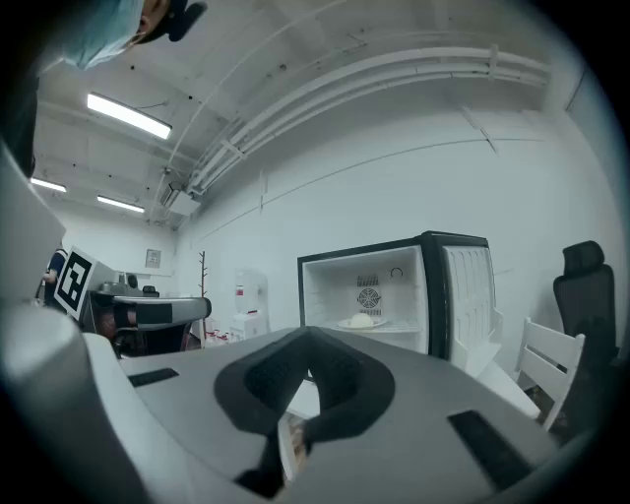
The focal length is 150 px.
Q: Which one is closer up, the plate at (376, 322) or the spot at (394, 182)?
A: The plate at (376, 322)
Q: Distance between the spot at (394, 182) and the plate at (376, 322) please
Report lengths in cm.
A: 106.6 centimetres
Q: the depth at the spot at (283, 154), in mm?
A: 1680 millimetres
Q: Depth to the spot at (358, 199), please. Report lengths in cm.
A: 115.3 centimetres
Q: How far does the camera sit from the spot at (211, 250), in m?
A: 2.237 metres
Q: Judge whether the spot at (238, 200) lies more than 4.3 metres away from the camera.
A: No
